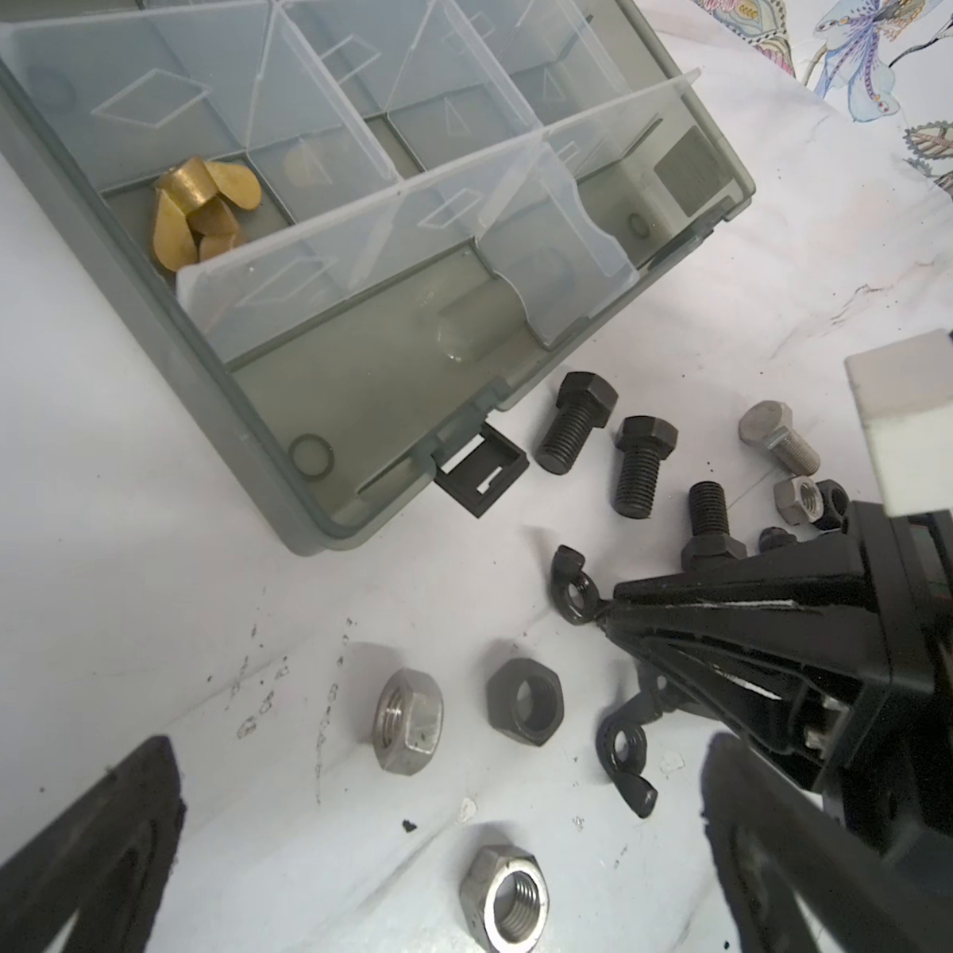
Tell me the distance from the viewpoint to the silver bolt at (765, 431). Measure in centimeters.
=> 29.1 centimeters
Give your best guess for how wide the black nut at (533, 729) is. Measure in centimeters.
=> 2.7 centimeters
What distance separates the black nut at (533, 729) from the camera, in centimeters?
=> 17.9 centimeters
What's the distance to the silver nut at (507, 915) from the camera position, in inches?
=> 6.3 inches
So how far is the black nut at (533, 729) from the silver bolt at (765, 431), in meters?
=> 0.209 meters
